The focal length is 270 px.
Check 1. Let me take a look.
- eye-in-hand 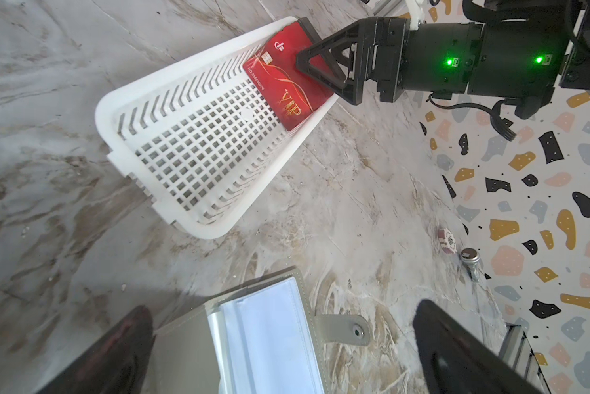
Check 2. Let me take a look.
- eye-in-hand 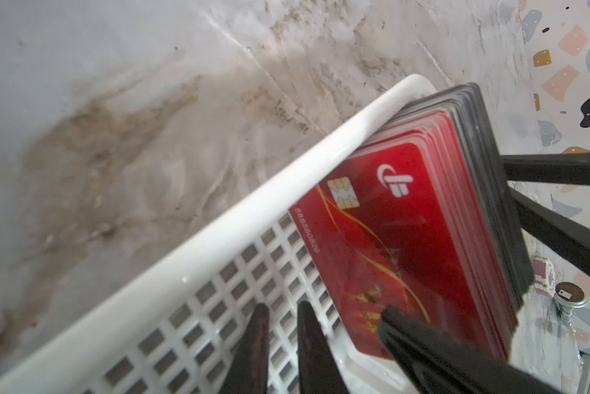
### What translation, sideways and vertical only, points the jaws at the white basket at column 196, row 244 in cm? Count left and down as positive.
+2, -5

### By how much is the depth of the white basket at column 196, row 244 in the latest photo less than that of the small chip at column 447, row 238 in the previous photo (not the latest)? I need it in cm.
39

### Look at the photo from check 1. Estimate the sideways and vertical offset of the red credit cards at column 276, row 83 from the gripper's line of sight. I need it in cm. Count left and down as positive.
+1, -3

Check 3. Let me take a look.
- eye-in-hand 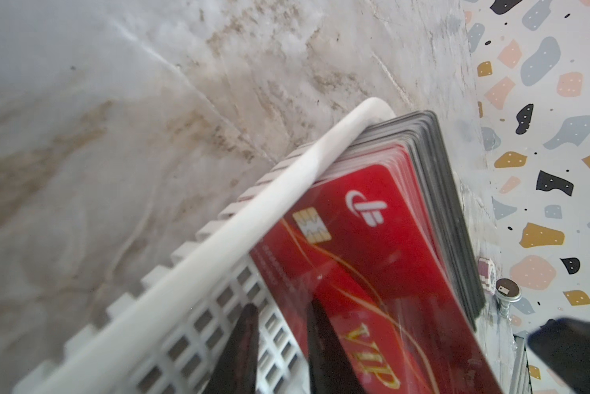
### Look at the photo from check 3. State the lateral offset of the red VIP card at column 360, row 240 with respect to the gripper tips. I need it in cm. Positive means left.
-2

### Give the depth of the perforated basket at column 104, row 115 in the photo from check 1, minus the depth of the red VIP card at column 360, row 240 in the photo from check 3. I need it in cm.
8

